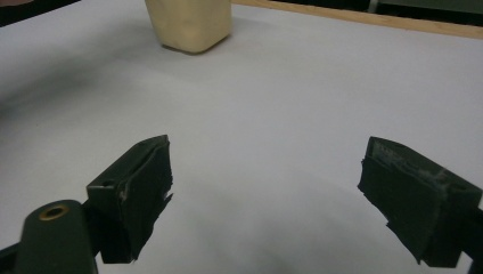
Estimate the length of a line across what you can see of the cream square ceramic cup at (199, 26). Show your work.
True size ≈ 9.5 cm
Edges: (154, 26), (230, 26)
Apparent size = 230 - 154 = 76 px
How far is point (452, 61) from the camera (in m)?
0.259
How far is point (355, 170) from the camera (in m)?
0.172
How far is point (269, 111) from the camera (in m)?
0.224
